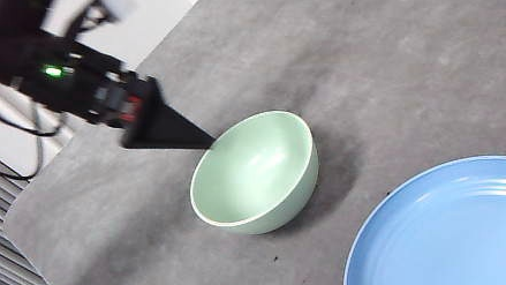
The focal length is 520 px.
30 centimetres wide hole, the green bowl located at column 255, row 178 pass or not Yes.
The blue plate located at column 480, row 229 or the green bowl located at column 255, row 178: which one is nearer the camera? The blue plate.
Estimate the true distance between the blue plate located at column 480, row 229 and the green bowl located at column 255, row 178. (in centimeters) Round it. Spell it out. Twenty-five centimetres.
